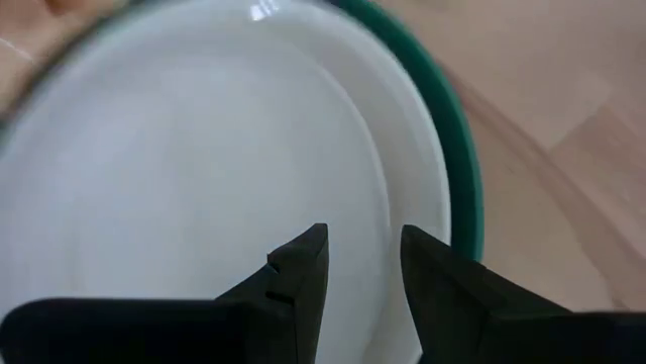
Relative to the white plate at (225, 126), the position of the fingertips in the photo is lower.
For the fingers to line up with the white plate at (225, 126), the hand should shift 6.2 cm left.
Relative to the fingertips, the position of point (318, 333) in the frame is lower.
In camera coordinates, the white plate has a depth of 16.9 cm.
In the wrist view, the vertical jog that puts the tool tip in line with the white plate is 2.6 cm up.
